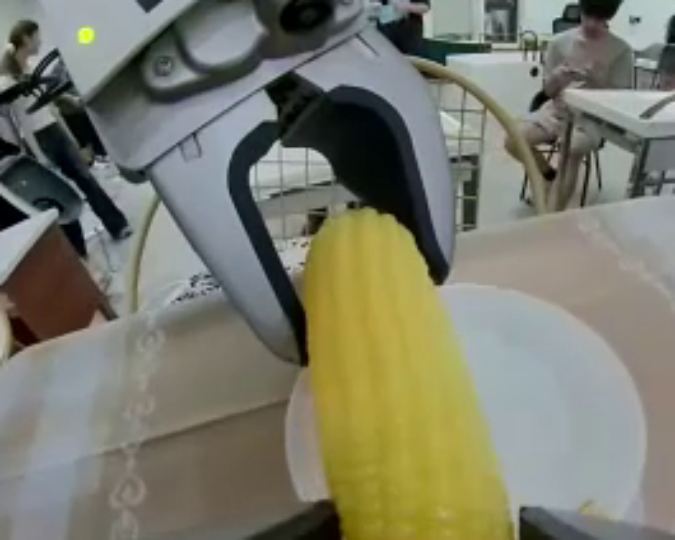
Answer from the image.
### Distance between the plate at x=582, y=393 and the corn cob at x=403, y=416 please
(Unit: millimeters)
about 99 millimeters

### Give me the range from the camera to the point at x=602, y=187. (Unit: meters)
about 2.164 meters

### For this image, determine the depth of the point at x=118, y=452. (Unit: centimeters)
about 17.7 centimeters

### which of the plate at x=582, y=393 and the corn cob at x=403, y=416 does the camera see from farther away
the plate

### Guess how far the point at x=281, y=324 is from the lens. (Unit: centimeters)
about 13.8 centimeters

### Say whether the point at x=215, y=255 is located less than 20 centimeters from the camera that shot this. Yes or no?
yes

